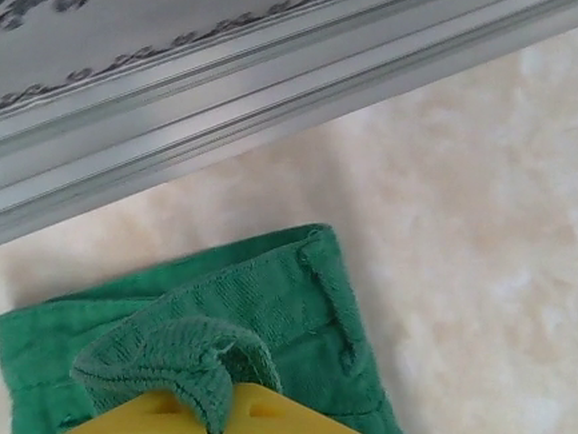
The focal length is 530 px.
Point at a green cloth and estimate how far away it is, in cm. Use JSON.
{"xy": [279, 287], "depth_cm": 23.4}
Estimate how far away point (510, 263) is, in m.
0.273
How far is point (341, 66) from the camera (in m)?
0.269
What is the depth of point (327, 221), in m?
0.253
